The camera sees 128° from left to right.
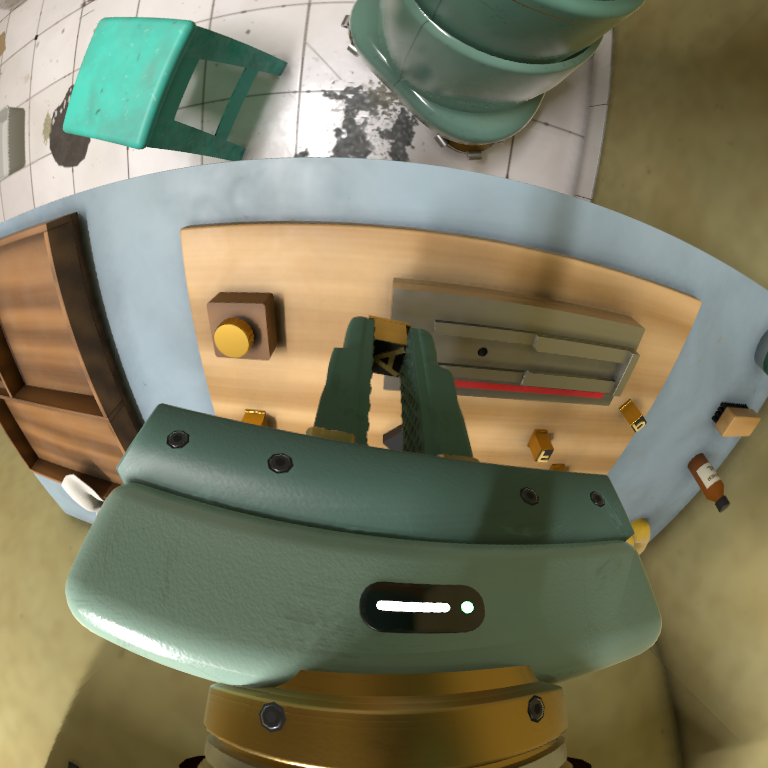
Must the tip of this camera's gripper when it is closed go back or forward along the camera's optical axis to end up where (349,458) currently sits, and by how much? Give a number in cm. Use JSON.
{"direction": "back", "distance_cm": 8.8}

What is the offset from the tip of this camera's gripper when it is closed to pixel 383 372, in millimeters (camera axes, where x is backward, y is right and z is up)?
(2, -2, -14)

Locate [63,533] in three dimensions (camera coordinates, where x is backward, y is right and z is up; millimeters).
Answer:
(-444, -671, -313)

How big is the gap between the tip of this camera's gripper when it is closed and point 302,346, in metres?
0.10

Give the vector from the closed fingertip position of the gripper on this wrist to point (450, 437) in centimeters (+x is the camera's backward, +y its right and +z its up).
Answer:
(5.8, 1.7, -3.3)

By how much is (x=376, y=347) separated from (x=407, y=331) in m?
0.02

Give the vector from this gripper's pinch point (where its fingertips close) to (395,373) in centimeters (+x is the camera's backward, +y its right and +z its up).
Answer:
(0.3, 0.3, -1.4)

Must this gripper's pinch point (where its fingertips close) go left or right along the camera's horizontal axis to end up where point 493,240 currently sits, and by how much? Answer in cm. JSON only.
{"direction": "right", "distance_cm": 6.5}

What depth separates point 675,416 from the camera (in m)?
0.28

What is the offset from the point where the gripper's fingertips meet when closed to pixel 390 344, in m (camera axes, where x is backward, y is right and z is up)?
(0.010, 0.001, -0.002)

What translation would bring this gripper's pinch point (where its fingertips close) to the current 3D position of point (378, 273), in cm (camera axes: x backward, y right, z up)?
(-4.7, -0.5, 4.8)

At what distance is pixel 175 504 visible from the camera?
0.150 ft

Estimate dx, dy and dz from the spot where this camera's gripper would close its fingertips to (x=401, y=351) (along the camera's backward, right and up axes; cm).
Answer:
(1.0, 0.6, -0.5)

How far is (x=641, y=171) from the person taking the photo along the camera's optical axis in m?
0.52

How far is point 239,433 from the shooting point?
0.06 meters

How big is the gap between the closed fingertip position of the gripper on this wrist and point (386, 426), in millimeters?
131

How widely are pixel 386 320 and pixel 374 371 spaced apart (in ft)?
0.08

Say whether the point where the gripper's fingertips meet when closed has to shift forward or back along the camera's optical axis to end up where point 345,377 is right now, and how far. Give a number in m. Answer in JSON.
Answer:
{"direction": "back", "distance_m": 0.046}

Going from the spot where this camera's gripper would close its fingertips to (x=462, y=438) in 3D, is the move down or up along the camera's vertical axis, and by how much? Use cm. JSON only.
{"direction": "down", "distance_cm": 3.4}

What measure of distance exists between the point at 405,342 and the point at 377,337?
0.039 ft
